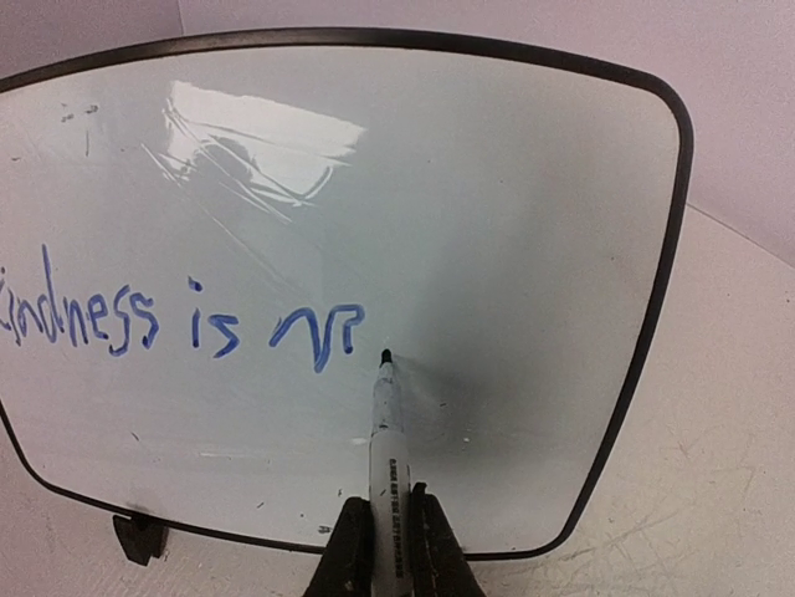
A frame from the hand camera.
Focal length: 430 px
Fingertip proximity: the white marker located at column 390, row 485 or the whiteboard located at column 232, row 223?

white marker

